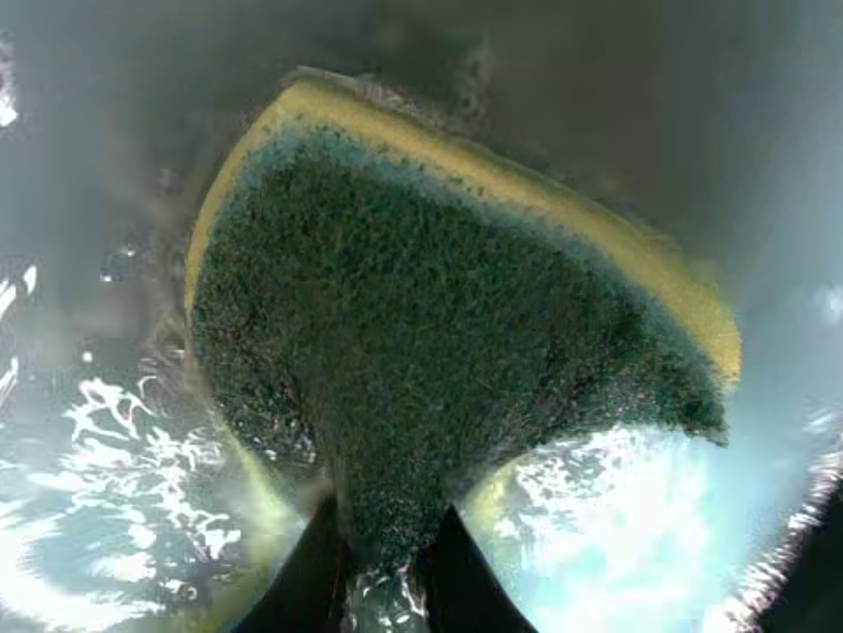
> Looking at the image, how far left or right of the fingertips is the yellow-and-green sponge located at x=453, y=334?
0.4in to the right.
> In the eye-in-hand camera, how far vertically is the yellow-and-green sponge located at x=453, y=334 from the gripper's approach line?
Roughly 1.4in up.
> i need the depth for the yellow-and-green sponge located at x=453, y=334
The camera is 3.1in from the yellow-and-green sponge located at x=453, y=334.
